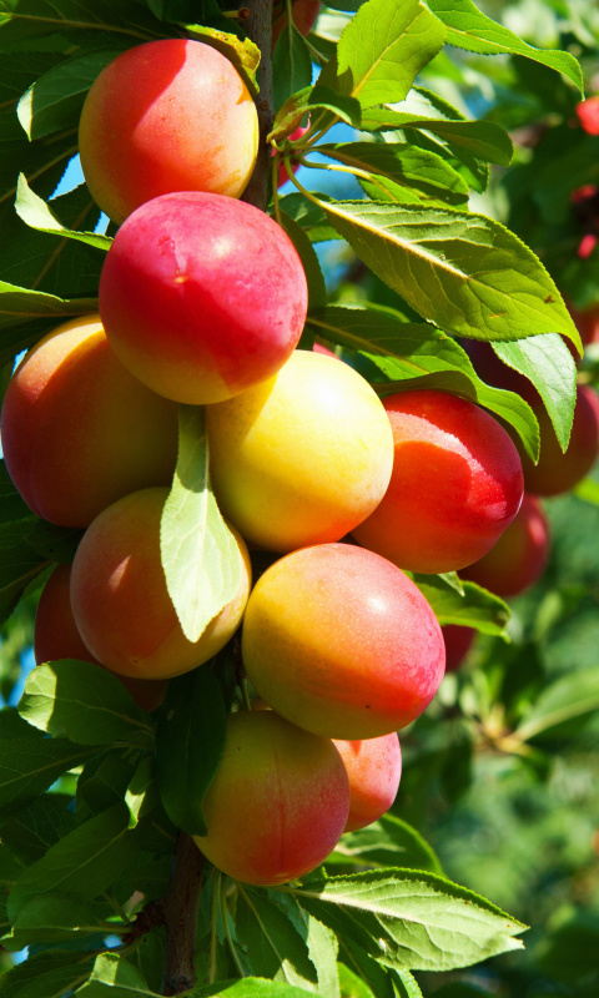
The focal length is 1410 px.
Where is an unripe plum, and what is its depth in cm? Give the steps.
Location: (202, 297)
Endpoints: (155, 200), (247, 387)
Apparent size = √((247 − 155)² + (387 − 200)²) = 208 px
True size ≈ 3.8 cm
Depth = focal length × true size / apparent size = 1410 × 3.8 / 208 = 25.8 cm
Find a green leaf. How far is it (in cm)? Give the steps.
Location: (456, 268)
Endpoints: (321, 203), (578, 333)
Apparent size = √((578 − 321)² + (333 − 203)²) = 288 px
True size ≈ 5.9 cm
Depth = focal length × true size / apparent size = 1410 × 5.9 / 288 = 28.9 cm
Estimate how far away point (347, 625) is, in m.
0.263
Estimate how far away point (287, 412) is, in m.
0.274
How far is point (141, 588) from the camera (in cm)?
26.5
